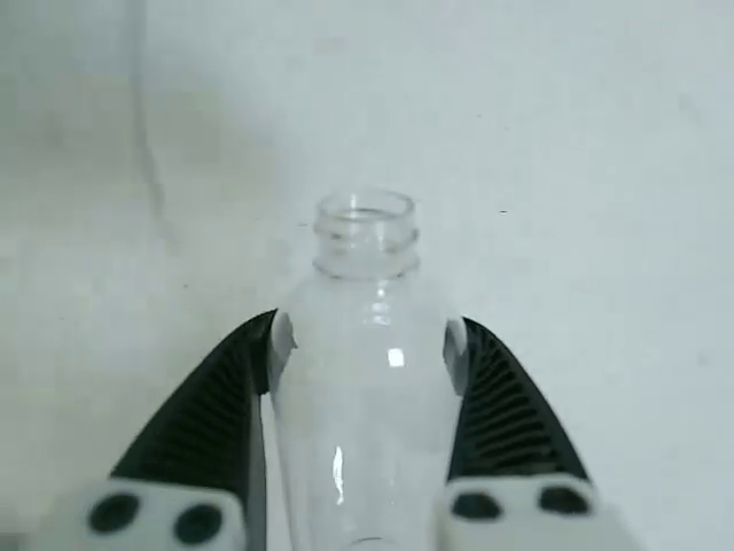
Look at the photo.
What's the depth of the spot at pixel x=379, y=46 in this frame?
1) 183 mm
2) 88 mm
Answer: 1
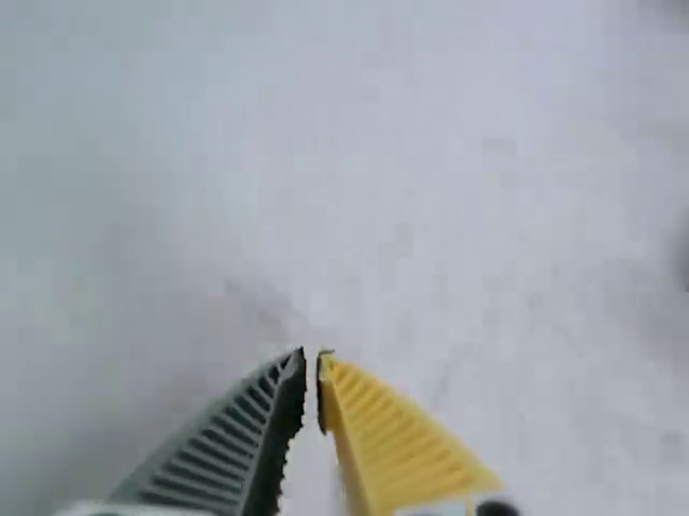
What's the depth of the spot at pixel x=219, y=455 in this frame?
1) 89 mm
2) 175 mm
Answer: 1
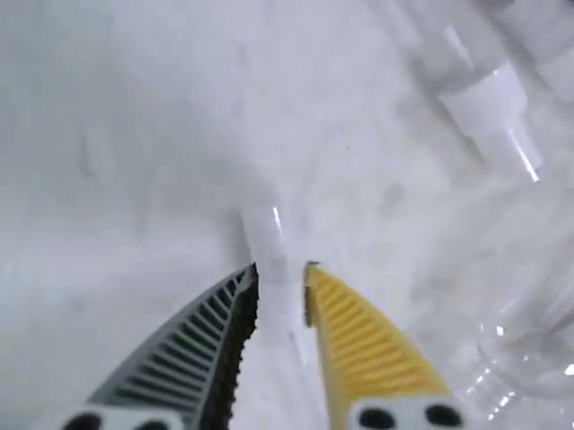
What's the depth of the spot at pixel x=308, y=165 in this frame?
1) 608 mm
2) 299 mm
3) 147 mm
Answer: 3
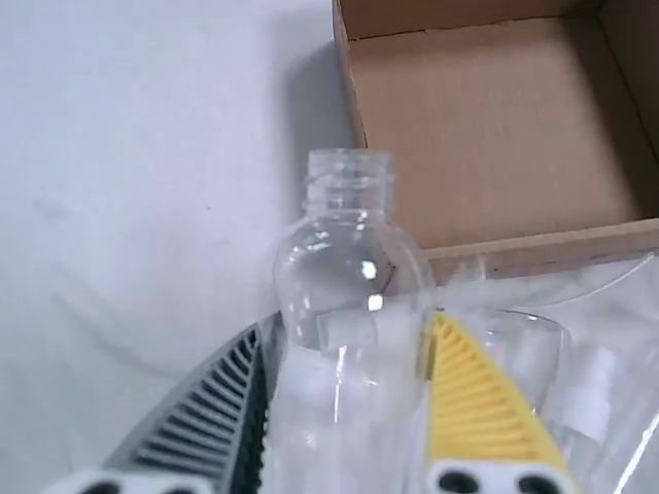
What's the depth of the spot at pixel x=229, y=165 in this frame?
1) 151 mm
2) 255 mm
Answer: 2
